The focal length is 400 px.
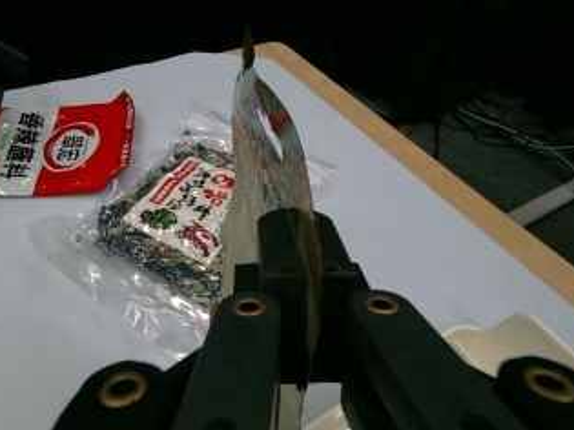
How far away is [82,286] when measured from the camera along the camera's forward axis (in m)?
0.338

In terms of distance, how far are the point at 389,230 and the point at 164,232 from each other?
237 millimetres

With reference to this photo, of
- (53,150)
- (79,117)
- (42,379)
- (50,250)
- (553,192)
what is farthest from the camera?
(553,192)

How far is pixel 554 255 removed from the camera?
1.574ft

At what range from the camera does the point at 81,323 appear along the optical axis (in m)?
0.317

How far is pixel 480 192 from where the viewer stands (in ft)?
5.148

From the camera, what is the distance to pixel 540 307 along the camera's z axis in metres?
0.403

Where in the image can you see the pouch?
(263, 150)

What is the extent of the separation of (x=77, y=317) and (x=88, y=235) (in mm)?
78

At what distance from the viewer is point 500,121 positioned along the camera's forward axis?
6.299 ft

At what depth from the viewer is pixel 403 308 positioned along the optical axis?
73mm

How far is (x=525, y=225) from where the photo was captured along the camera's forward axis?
1.431 m

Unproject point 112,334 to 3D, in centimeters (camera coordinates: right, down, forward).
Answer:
(-14.4, 9.8, 31.5)

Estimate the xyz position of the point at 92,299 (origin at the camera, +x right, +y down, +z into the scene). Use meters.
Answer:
(-0.170, 0.074, 0.332)

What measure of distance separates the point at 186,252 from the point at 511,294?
320 mm

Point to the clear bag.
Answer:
(163, 214)

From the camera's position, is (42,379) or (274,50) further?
(274,50)

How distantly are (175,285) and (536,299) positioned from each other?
35.0 centimetres

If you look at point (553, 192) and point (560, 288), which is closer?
point (560, 288)
